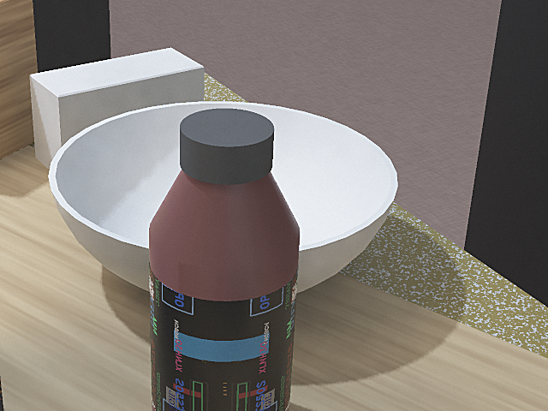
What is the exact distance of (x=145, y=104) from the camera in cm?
55.8

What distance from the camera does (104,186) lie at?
19.50 inches

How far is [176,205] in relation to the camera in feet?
1.070

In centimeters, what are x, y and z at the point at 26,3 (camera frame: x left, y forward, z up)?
(13.4, 55.5, 11.0)

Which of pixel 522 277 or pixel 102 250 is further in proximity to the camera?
pixel 522 277

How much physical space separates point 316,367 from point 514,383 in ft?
0.262

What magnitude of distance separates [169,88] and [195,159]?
0.836 feet

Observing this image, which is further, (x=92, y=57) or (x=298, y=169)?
(x=92, y=57)

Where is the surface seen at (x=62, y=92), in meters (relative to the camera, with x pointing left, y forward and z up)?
(0.110, 0.529, 0.059)

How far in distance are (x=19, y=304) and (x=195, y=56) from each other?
7.099 ft

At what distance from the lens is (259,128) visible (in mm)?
324

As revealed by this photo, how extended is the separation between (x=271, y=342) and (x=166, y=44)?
7.738 ft

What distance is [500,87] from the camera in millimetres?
869

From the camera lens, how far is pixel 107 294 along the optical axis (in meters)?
0.457

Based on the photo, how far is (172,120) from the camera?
0.524 m

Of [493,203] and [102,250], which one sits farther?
[493,203]

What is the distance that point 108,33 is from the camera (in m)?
0.864
